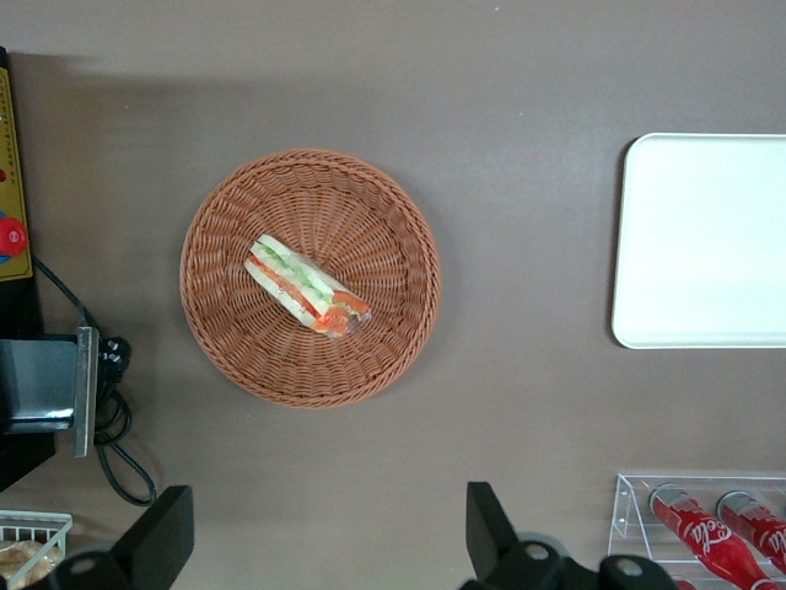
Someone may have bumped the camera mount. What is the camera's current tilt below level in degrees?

81 degrees

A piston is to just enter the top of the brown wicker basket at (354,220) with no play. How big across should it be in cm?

27.3cm

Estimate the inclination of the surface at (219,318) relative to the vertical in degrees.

35 degrees

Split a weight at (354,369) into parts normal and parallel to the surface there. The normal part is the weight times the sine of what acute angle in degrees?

45 degrees

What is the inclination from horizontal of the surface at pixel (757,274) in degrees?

0 degrees

